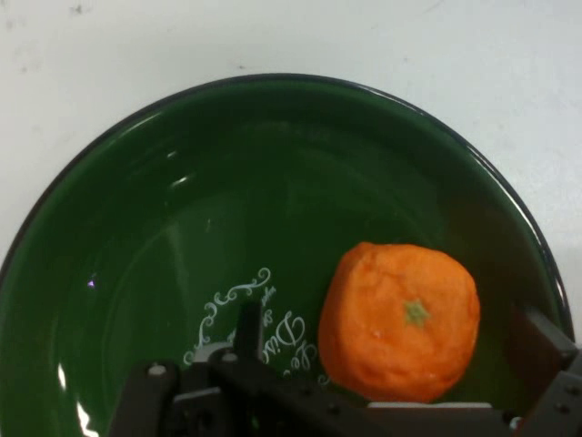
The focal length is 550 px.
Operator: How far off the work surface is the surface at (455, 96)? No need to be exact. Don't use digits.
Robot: Zero millimetres
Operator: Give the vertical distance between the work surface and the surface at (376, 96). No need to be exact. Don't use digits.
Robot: Thirty-two millimetres
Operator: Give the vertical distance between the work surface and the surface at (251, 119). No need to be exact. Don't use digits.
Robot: Nineteen millimetres
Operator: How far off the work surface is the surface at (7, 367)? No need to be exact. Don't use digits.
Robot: Twenty-eight millimetres
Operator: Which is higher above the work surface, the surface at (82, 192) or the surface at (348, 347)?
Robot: The surface at (348, 347)
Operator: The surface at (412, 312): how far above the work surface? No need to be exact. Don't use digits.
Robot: Fifty-one millimetres
